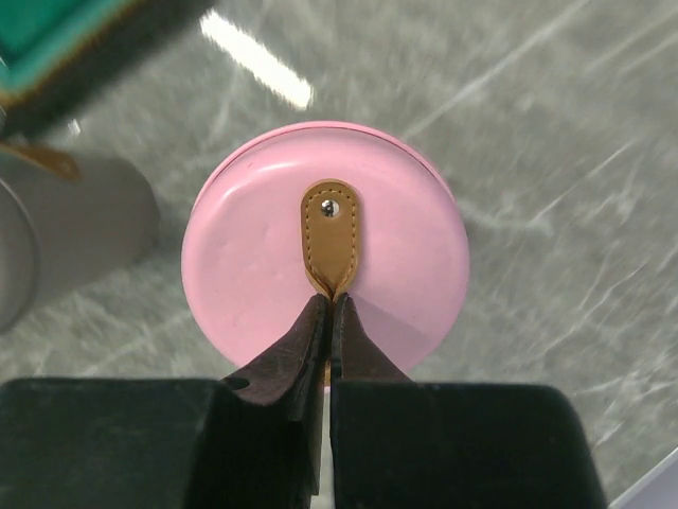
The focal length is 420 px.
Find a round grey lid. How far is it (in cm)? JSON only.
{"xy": [17, 241], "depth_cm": 20.5}
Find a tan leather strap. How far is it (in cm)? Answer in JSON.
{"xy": [331, 207], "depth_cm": 13.5}
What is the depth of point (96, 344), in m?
0.381
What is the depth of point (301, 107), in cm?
32.9
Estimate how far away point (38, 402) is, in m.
0.033
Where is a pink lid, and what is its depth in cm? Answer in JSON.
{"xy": [248, 288], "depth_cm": 14.8}
